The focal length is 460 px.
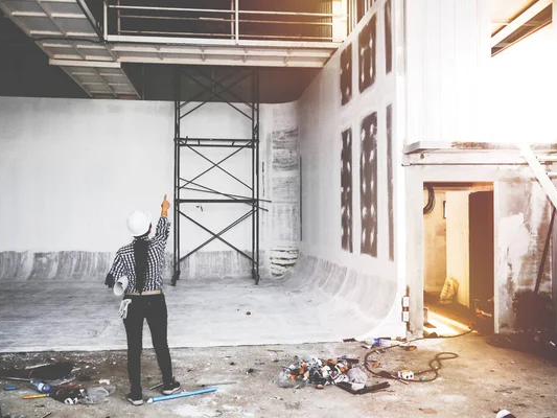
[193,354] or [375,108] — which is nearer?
[193,354]

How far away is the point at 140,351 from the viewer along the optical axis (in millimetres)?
4413

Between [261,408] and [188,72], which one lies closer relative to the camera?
[261,408]

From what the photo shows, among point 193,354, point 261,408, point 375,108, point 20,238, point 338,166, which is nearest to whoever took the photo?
point 261,408

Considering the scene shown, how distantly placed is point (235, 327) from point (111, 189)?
23.1 feet

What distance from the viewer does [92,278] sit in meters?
12.2

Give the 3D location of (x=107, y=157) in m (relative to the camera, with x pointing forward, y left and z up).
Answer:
(12.66, 4.75, 1.43)

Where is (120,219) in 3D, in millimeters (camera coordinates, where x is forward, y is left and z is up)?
(12602, 4352, -302)

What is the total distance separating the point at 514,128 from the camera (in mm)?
7408

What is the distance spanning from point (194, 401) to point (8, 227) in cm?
1035

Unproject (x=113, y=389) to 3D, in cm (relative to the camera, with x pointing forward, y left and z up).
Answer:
(471, 170, -186)

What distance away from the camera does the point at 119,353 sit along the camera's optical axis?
5.91m

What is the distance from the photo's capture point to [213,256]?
42.3ft

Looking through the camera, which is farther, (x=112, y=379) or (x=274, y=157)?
(x=274, y=157)

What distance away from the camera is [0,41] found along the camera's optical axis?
11925 millimetres

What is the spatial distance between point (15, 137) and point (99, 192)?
274cm

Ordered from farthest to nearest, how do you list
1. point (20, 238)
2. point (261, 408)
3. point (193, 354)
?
point (20, 238) > point (193, 354) > point (261, 408)

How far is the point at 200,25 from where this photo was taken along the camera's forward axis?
1367 centimetres

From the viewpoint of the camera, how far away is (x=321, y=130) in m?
10.6

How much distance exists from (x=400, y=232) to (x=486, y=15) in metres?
3.38

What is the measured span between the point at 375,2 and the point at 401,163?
279cm

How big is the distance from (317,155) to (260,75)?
4.00m

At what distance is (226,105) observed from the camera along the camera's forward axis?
43.1 feet
